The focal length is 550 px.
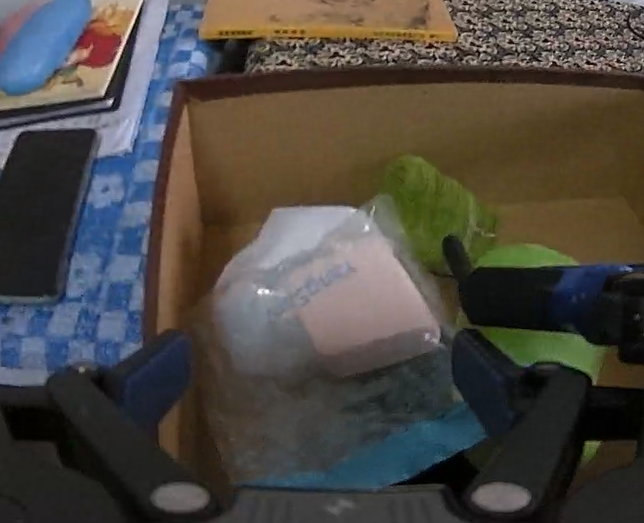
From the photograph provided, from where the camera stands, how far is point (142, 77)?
47.0cm

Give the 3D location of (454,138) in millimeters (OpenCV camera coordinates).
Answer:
(79, -73, 314)

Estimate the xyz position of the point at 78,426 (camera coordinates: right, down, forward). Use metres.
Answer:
(-0.039, 0.027, 0.079)

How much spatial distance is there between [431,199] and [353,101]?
72 mm

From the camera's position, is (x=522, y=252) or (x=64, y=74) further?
(x=64, y=74)

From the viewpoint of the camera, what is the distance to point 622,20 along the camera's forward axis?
585mm

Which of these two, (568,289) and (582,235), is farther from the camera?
(582,235)

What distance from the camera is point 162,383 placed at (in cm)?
12.1

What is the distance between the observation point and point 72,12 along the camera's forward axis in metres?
0.463

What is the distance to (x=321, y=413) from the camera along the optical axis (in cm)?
19.6

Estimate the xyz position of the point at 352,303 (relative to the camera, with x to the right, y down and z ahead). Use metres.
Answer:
(0.012, 0.016, 0.211)

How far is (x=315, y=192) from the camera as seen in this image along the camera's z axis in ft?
1.086

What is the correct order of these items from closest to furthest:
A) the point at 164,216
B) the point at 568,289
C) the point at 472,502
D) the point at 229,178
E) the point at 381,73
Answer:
the point at 472,502 < the point at 568,289 < the point at 164,216 < the point at 381,73 < the point at 229,178

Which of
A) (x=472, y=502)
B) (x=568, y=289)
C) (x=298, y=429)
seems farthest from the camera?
(x=298, y=429)

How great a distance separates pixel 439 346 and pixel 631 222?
0.823ft

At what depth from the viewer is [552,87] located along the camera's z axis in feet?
0.960

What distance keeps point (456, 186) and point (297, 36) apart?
0.274 m

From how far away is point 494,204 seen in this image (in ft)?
1.190

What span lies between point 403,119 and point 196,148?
11.7 cm

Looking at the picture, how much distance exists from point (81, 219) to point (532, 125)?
31.0 cm

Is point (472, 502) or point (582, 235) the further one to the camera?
point (582, 235)

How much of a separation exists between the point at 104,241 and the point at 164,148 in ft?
0.479

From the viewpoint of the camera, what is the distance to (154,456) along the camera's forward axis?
0.073 metres
